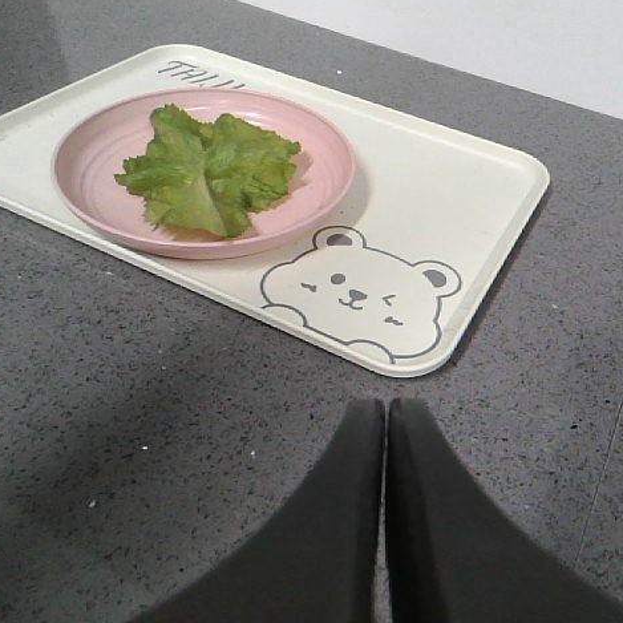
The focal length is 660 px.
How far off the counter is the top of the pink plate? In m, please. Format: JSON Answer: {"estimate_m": 0.030}
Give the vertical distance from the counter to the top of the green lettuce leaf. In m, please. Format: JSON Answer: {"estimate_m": 0.041}
